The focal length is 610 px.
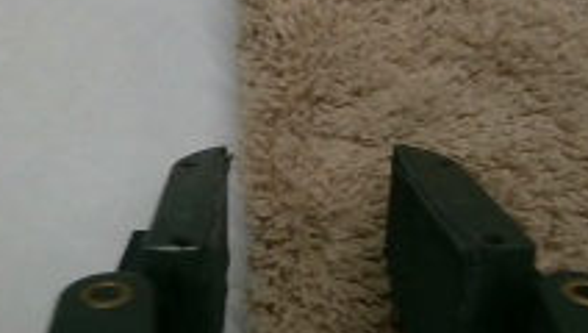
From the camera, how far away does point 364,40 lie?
0.384ft

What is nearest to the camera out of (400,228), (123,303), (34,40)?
(123,303)

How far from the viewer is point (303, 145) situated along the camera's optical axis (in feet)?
0.335

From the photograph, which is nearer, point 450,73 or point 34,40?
point 450,73

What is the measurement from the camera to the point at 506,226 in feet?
0.242

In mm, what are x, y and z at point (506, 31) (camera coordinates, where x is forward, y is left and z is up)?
(116, -40, 25)

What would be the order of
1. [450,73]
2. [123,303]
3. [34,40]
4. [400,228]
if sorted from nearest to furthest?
[123,303] < [400,228] < [450,73] < [34,40]

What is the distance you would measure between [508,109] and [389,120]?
0.067ft

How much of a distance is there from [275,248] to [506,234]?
0.118ft

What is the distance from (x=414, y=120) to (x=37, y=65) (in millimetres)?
90

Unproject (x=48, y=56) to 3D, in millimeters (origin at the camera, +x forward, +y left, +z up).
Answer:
(140, 59, 26)

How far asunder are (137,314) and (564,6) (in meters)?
0.100

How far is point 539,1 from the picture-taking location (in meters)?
0.120

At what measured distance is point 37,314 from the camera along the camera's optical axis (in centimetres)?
11.4

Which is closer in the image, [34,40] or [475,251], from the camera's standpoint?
[475,251]

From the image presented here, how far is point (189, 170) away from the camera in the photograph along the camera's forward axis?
91mm

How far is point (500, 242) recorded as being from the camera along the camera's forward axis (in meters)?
0.071

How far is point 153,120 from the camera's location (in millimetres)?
134

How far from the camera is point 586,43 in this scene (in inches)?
4.47

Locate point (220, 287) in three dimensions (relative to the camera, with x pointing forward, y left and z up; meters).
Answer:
(0.081, 0.010, -0.016)

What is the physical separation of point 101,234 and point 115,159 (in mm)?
17

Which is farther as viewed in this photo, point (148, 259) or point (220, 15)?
point (220, 15)

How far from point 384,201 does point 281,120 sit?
0.074 feet
